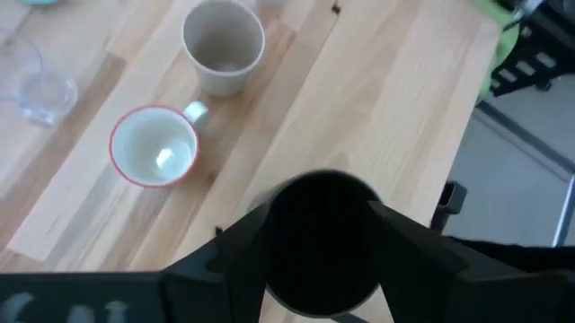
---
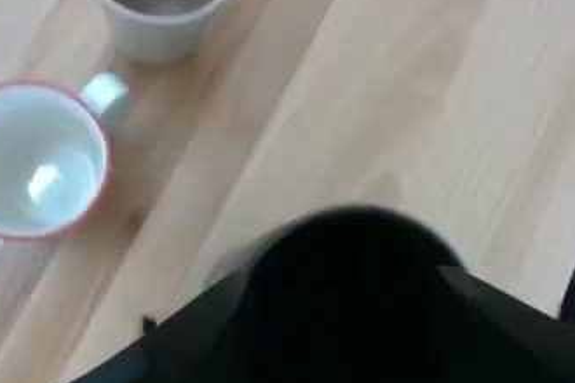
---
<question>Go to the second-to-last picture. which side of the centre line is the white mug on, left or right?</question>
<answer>left</answer>
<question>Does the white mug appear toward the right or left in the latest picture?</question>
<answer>left</answer>
